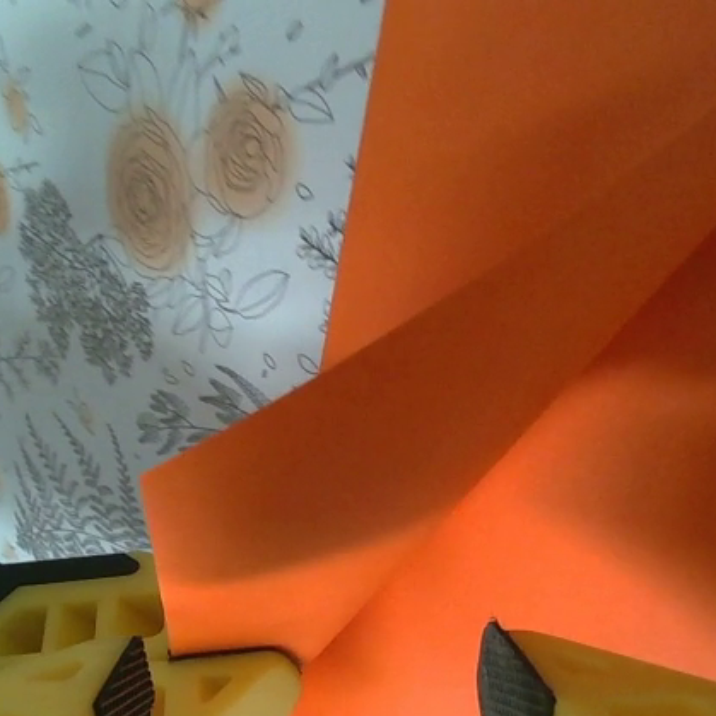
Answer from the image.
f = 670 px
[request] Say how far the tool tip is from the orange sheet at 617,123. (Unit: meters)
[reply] 0.086 metres
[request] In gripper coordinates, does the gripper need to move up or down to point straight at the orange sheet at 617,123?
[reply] up
